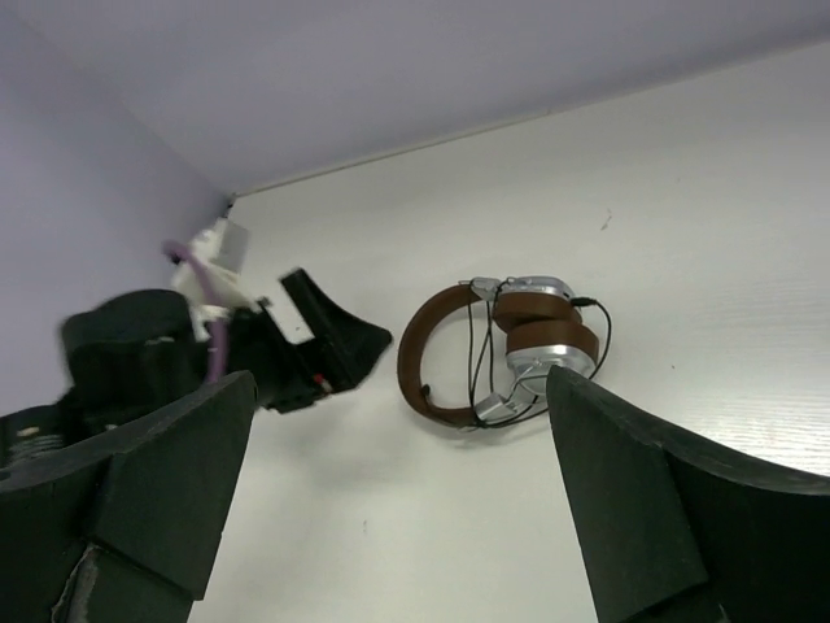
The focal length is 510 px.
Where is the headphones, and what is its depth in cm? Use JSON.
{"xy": [534, 310], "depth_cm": 42.6}
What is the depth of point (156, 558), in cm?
9.4
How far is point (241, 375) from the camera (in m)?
0.142
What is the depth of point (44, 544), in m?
0.067
